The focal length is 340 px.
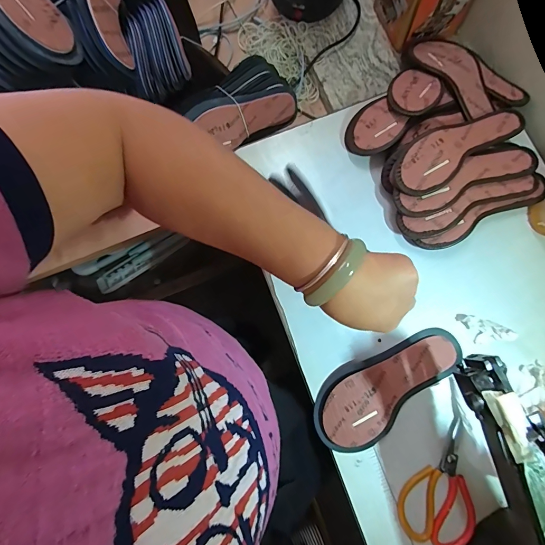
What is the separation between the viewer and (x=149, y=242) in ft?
3.431

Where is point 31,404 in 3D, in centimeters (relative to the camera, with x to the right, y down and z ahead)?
(-10.3, 5.7, 14.5)

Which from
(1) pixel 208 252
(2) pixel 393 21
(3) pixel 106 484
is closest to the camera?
(3) pixel 106 484

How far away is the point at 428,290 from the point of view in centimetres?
56.2

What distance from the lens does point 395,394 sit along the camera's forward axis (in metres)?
0.520

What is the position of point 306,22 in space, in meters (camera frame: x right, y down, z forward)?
(0.068, -0.511, 0.690)

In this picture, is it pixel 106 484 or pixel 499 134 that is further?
pixel 499 134

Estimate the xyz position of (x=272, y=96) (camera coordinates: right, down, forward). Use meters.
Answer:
(-0.001, -0.335, 0.642)

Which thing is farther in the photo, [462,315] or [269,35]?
[269,35]

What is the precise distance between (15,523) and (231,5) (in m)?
0.942

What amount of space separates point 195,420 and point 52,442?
10.3 cm

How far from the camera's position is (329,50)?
67.9 centimetres

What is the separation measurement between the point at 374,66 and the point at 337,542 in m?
1.343

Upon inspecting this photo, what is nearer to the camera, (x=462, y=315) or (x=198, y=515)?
(x=198, y=515)

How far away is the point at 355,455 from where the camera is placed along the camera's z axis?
0.528 metres

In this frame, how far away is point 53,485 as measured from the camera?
0.147 metres

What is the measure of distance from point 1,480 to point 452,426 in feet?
1.880

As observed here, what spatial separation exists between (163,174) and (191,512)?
0.752 feet

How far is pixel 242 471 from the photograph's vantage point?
27.2cm

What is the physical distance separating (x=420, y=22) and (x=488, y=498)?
0.806 meters

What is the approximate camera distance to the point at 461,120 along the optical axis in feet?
1.915

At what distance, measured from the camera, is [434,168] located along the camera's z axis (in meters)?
0.540

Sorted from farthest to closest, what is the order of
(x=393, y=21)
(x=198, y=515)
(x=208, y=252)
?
(x=208, y=252) → (x=393, y=21) → (x=198, y=515)
